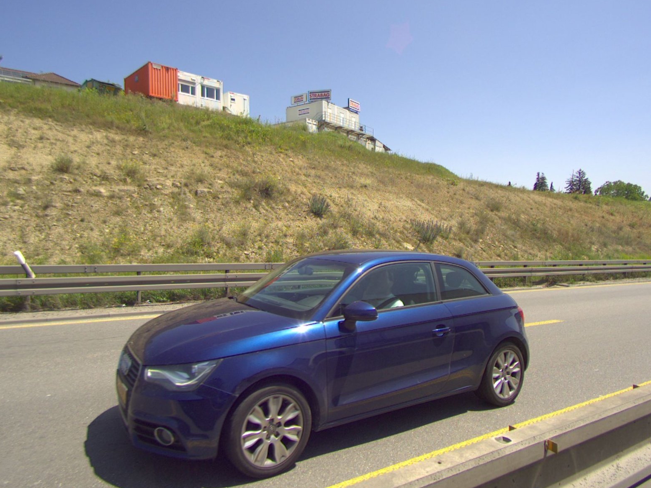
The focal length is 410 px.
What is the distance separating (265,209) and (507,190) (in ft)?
76.1

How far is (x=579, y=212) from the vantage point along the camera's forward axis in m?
35.1

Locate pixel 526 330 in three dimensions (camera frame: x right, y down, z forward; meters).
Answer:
(1.95, 0.81, 4.13)

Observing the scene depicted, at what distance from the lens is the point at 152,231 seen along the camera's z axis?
13.6 m

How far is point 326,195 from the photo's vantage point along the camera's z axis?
20894 mm

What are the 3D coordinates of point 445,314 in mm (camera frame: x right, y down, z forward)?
(1009, 575, 3543)

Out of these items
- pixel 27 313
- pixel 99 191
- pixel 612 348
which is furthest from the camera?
pixel 99 191

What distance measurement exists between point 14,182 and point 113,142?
16.9 ft

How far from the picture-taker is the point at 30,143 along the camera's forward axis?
15515 millimetres

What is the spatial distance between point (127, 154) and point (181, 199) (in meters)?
3.93

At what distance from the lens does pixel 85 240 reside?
1196cm

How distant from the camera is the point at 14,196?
12.7 m

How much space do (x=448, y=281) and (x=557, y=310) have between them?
22.9 feet

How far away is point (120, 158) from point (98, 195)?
8.41 ft

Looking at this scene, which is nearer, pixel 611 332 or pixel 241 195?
pixel 611 332

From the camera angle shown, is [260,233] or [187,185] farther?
[187,185]

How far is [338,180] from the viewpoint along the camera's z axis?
22.9m

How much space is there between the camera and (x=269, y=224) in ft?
53.8

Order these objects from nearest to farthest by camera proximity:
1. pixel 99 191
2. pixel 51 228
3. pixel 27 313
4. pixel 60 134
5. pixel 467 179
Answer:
pixel 27 313
pixel 51 228
pixel 99 191
pixel 60 134
pixel 467 179

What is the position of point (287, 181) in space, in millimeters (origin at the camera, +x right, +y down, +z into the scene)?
(-1921, -3045, 20710)

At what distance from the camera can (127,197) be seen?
14786 millimetres

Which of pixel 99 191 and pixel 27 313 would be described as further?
pixel 99 191

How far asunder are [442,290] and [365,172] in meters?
21.9
